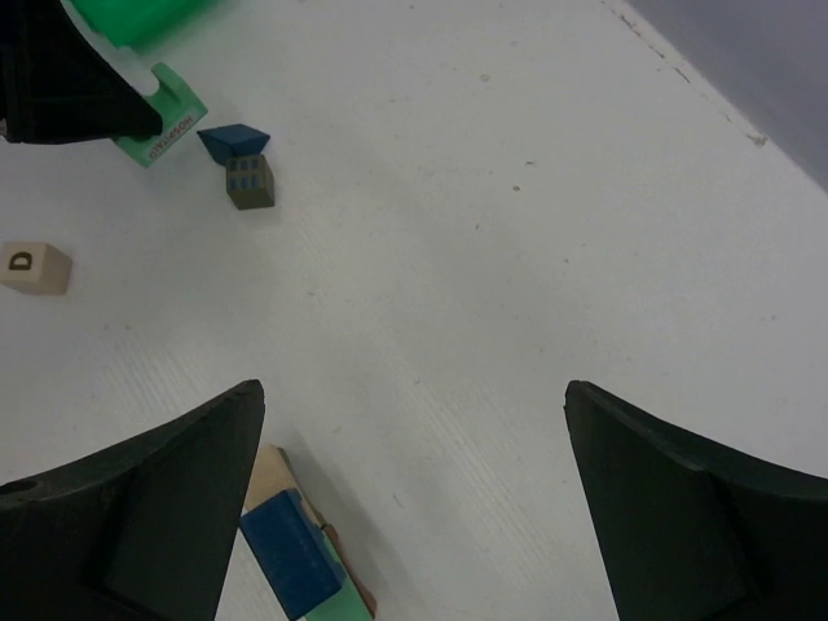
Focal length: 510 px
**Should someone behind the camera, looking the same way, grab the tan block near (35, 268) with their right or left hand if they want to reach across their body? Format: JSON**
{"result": "right"}

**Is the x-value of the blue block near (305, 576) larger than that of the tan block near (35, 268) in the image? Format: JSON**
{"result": "yes"}

